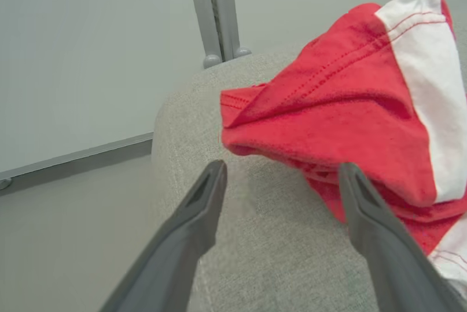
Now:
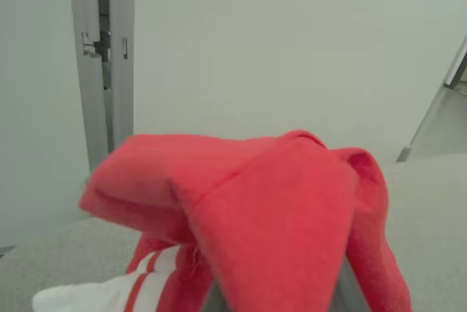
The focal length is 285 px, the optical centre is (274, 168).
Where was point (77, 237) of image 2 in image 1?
[214, 83]
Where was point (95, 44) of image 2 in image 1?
out of view
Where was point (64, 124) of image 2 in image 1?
[170, 25]
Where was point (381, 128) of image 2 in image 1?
out of view
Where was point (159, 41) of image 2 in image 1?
out of view
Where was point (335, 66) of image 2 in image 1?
out of view
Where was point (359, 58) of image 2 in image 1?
out of view
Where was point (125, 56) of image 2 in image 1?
out of view
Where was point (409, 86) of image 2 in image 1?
out of view
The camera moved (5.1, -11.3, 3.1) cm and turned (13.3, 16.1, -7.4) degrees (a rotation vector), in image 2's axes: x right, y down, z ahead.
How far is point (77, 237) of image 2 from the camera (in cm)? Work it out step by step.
Match in image 1: (214, 83)
Lens distortion: small
Without the rotation = (214, 83) rotated by (-13.3, -16.1, 7.4) degrees = (136, 134)
Shift in y = 134 − 237 = -103 px
Pixels from centre = 134 − 168 = -34 px
Depth = (focal length × move down − pixels from centre × move ahead) ÷ shift = (285 × (-11.3) − (-34) × 3.1) ÷ (-103) = (-3220.5 − (-105.4)) ÷ (-103) = -3115.1 ÷ (-103) = 30.2 cm
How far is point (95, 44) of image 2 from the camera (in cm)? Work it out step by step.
Match in image 1: out of view, so can't triangulate
Depth ≈ 47.5 cm
